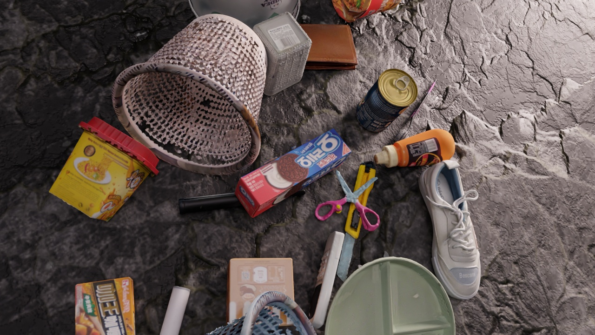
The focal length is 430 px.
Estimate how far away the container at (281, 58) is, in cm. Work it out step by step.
Edges: (279, 14), (291, 85)
Actual size ≈ 13.1 cm
Size in the image = √((291 − 279)² + (85 − 14)²) = 72 px
Depth = focal length × actual size ÷ size in the image = 430 × 13.1 ÷ 72 = 78.2 cm
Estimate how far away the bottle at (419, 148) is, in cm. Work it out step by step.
Edges: (375, 163), (454, 140)
Actual size ≈ 15.3 cm
Size in the image = √((454 − 375)² + (163 − 140)²) = 82 px
Depth = focal length × actual size ÷ size in the image = 430 × 15.3 ÷ 82 = 80.2 cm
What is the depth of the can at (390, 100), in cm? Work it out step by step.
Edges: (409, 75), (360, 124)
Actual size ≈ 12.9 cm
Size in the image = √((409 − 360)² + (124 − 75)²) = 69 px
Depth = focal length × actual size ÷ size in the image = 430 × 12.9 ÷ 69 = 80.4 cm
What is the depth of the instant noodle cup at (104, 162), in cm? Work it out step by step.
Edges: (79, 125), (158, 173)
Actual size ≈ 13.9 cm
Size in the image = √((158 − 79)² + (173 − 125)²) = 92 px
Depth = focal length × actual size ÷ size in the image = 430 × 13.9 ÷ 92 = 65.0 cm
